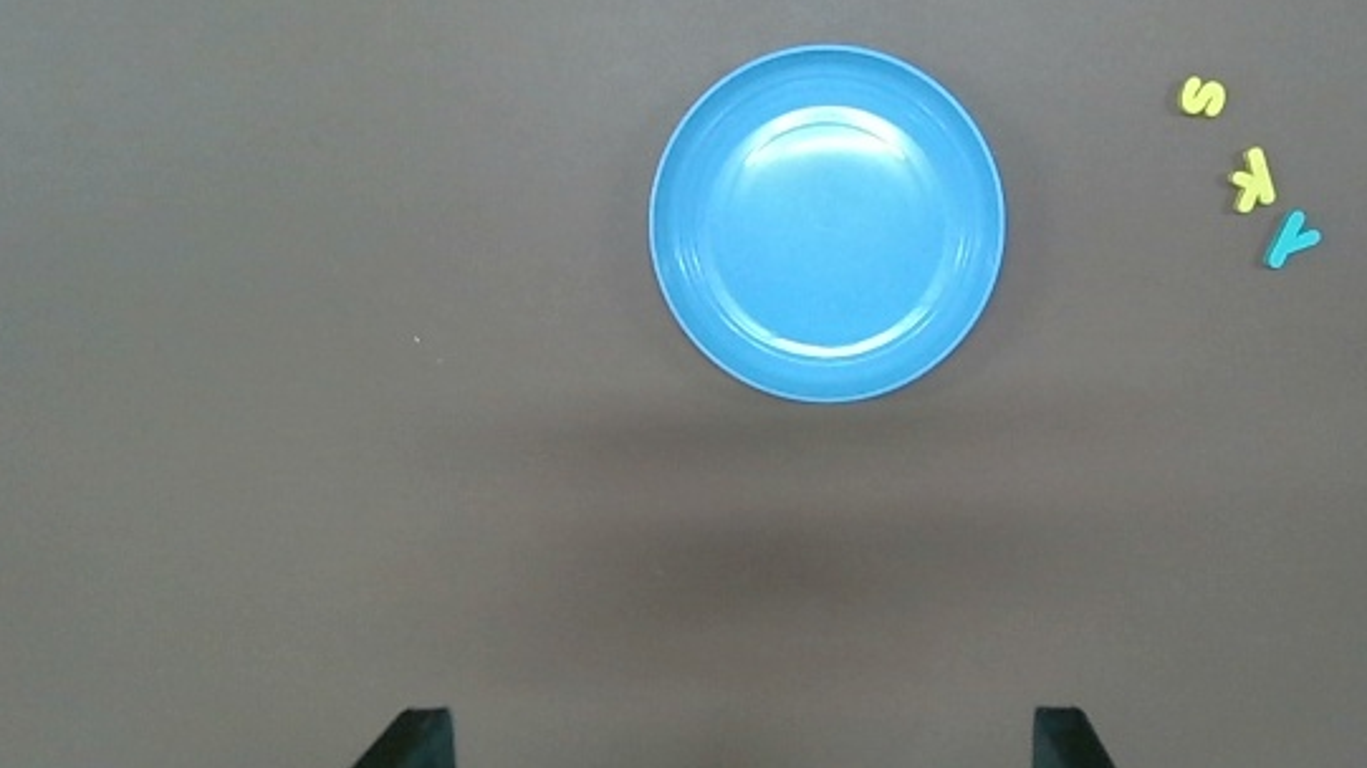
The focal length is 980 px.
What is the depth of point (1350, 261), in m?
0.571
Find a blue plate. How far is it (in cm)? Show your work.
Position in the image: (827, 208)
Edges: (827, 46), (827, 400)
Apparent span = 400 - 46 = 354 px
Actual span ≈ 19.6 cm
Depth = focal length × actual span / apparent span = 980 × 19.6 / 354 = 54.3 cm
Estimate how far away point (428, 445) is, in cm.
59.1
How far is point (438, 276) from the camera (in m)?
0.573
